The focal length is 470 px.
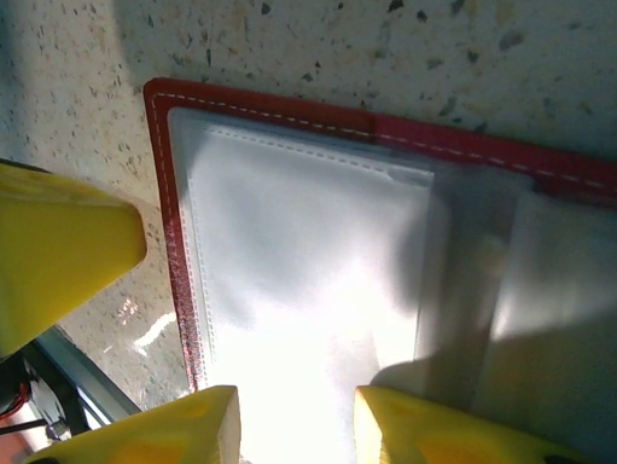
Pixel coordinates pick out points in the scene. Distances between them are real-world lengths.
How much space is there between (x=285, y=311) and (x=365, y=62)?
0.176 feet

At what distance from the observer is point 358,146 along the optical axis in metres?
0.078

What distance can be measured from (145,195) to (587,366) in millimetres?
115

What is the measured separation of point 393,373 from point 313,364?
0.069 feet

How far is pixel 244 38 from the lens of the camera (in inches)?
3.47

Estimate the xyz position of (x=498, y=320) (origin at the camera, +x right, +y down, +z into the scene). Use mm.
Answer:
(28, 13, 70)

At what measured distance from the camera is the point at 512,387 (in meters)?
0.071

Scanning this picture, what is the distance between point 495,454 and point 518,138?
0.142ft

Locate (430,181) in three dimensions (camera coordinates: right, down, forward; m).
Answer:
(0.018, -0.007, 0.070)

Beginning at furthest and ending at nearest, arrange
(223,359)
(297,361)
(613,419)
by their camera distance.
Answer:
(223,359) → (297,361) → (613,419)

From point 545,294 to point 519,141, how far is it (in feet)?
0.068

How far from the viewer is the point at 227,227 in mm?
106

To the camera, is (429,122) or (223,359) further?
(223,359)

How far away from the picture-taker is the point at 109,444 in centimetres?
6.7

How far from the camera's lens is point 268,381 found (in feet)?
0.388

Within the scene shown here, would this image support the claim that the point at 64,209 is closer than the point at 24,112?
Yes

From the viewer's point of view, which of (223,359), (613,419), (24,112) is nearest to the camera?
(613,419)

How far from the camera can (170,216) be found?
12.4 centimetres

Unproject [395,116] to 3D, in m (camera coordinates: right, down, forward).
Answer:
(0.013, -0.018, 0.073)

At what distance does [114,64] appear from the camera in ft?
0.399

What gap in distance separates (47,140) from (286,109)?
0.416ft

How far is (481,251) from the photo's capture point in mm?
70

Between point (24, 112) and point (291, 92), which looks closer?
point (291, 92)
